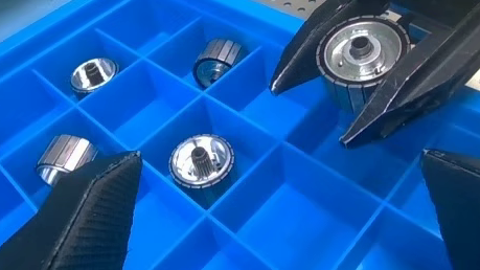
- What does the round flanged metal roller at (366, 46) measure across in centimeters?
= 3.6
- At what distance from the camera does the round flanged metal roller at (366, 46) appear in centimeters?
= 15.7
